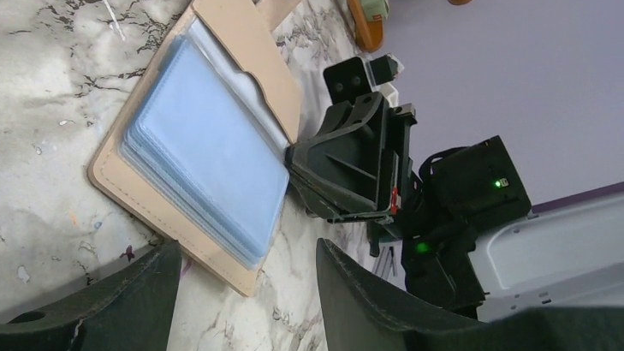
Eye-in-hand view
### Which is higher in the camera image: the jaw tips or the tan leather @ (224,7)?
the tan leather @ (224,7)

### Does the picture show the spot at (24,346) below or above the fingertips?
below

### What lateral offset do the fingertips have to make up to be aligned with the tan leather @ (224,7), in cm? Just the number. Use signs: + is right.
-1.3

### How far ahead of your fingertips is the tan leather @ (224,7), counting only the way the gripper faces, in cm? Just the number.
12.0

